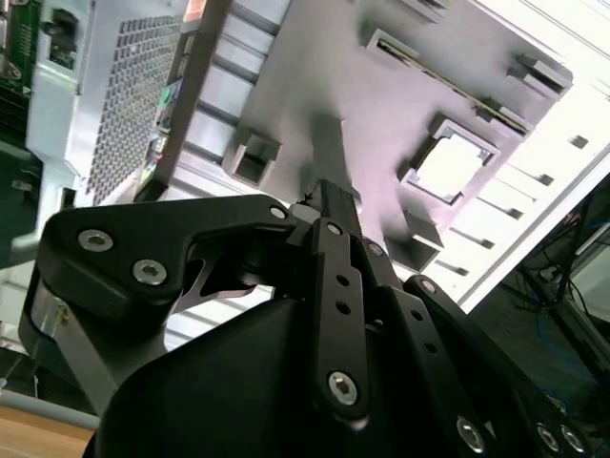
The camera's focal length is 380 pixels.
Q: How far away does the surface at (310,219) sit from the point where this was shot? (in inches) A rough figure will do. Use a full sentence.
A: The distance from the camera to the surface at (310,219) is 5 in.
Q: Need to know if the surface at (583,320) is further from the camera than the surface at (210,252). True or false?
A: true
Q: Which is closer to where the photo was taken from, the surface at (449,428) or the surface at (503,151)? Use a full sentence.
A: Checking the surface at (449,428) against the surface at (503,151), the one with less depth is the surface at (449,428).
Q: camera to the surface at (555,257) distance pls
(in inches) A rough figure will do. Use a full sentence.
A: The distance between the lens and the surface at (555,257) is 51 in.
